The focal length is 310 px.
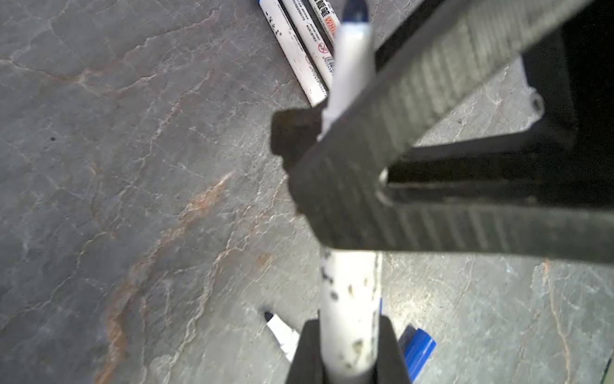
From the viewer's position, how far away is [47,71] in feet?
0.653

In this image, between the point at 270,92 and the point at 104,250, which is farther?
the point at 270,92

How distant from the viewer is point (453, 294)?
227 millimetres

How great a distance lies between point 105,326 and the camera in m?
0.182

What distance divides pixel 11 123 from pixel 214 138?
0.106 metres

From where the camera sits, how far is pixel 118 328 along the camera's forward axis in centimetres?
18.3

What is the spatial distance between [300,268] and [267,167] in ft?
0.214

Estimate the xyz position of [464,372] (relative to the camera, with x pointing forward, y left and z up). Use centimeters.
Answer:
(21.7, -11.0, -11.6)

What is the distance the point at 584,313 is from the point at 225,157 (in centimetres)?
31.2

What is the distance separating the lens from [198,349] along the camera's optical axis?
0.188m

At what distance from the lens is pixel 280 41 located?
0.746ft

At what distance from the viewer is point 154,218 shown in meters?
0.196

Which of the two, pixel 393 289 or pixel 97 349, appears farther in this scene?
pixel 393 289

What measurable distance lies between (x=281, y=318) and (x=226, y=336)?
3.2cm

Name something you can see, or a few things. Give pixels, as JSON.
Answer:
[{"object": "white pen", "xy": [347, 287]}]

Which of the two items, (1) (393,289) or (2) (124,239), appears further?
(1) (393,289)

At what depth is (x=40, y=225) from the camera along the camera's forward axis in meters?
0.185

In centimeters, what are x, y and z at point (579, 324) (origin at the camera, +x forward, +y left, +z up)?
(24.7, -22.6, -10.3)
